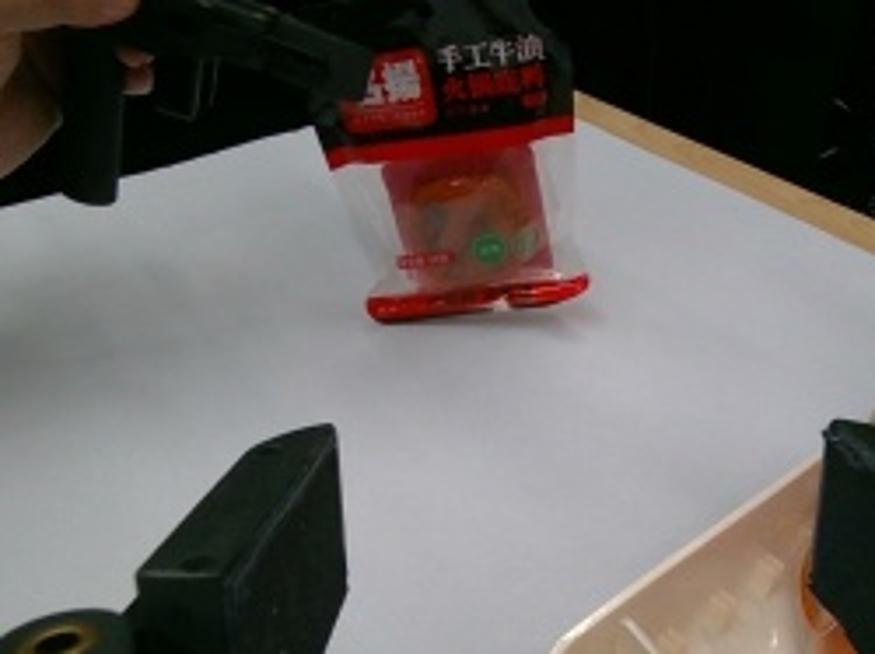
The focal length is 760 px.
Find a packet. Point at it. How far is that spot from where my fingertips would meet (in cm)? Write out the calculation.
Where the fingertips would meet: at (576, 463), depth ~ 11.2 cm
Packet: at (449, 152), depth ~ 34.7 cm
Forward = object depth - fingertip depth = 34.7 - 11.2 = 23.5 cm
Right of the fingertips ~ -3.9 cm
Down from the fingertips ~ -12.9 cm
Total distance = sqrt(forward**2 + right**2 + down**2) = sqrt(23.5**2 + (-3.9)**2 + (-12.9)**2) = 27.1 cm
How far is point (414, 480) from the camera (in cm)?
32.4
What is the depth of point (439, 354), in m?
0.388
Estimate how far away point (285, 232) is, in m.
0.478
